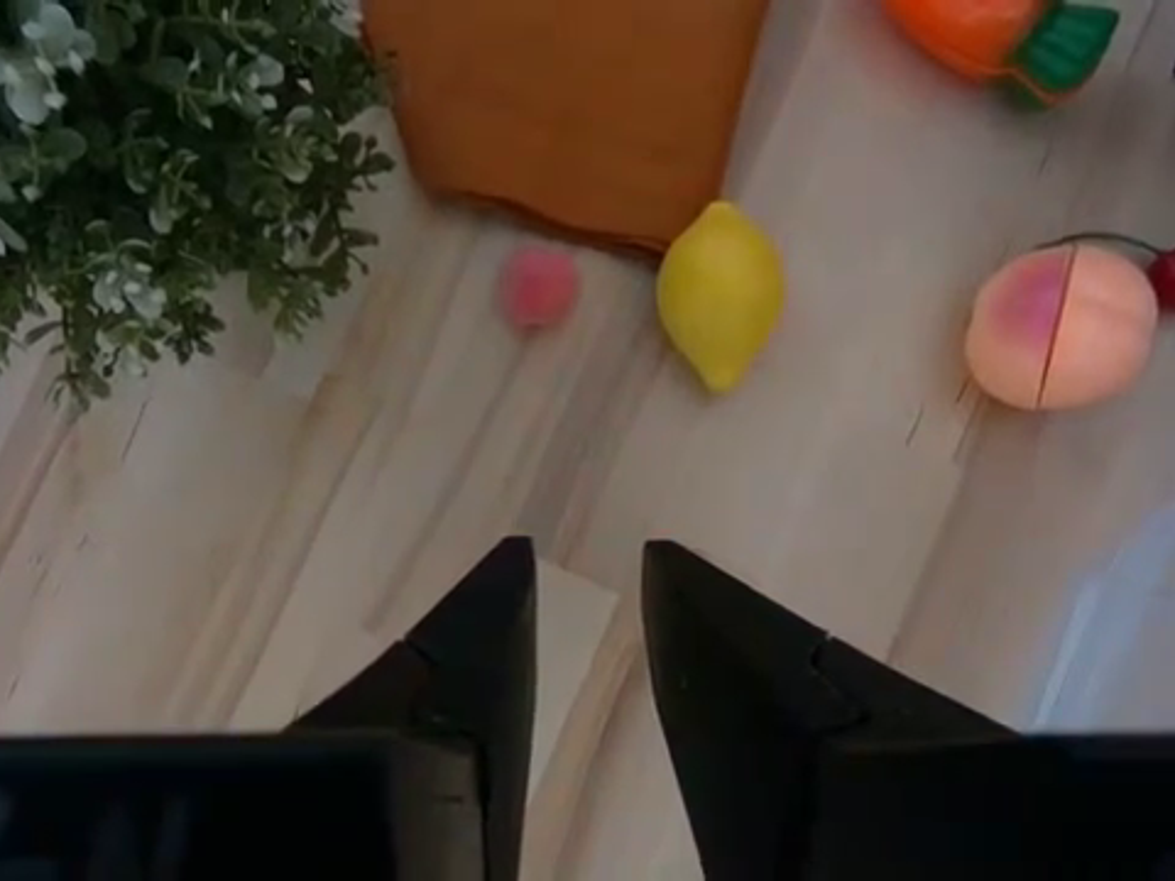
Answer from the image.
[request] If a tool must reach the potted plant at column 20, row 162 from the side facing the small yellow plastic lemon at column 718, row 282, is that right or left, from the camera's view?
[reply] Right.
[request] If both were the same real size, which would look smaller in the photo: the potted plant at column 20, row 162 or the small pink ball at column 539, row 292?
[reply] The small pink ball.
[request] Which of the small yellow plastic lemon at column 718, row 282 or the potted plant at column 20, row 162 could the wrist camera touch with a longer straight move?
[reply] The small yellow plastic lemon.
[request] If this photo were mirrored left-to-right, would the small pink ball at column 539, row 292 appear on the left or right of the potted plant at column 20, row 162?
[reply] Left.
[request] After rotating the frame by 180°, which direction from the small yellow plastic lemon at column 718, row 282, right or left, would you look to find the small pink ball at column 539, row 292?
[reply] Right.
